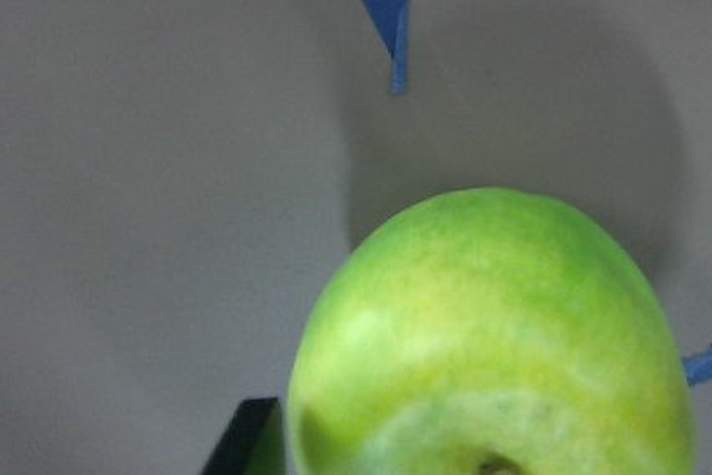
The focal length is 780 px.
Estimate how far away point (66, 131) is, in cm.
19.0
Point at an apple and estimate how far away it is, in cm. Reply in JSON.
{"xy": [491, 383], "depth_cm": 13.2}
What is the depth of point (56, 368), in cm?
21.3
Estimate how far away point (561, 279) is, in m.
0.140
